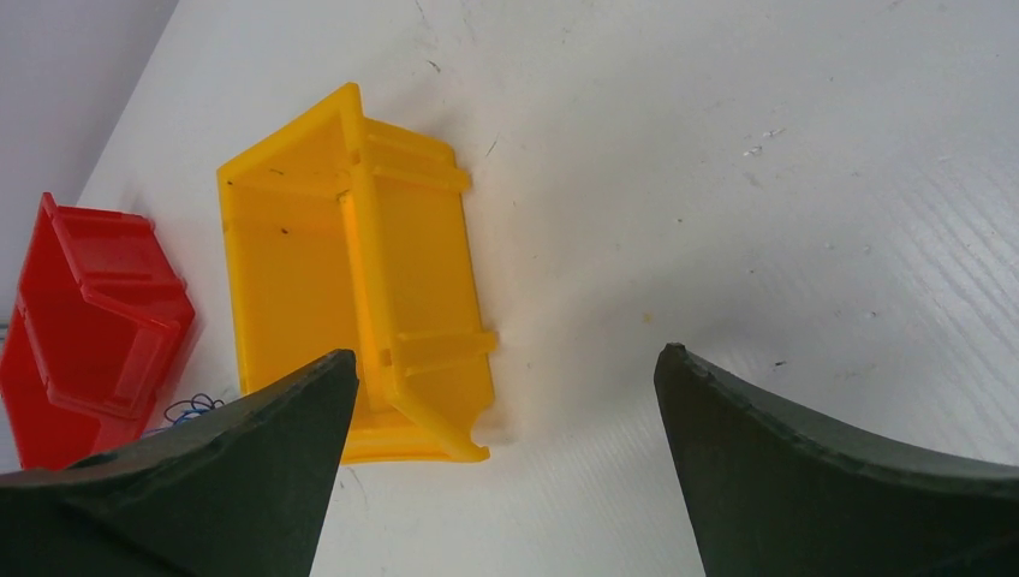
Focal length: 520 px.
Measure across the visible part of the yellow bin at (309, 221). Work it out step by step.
Real size ≈ 19.2 cm
Edges: (337, 90), (379, 461)
Apparent size = √((379 − 337)² + (461 − 90)²) = 373 px
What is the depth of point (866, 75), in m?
0.188
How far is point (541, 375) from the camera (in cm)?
26.6
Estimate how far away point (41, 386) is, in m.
0.552
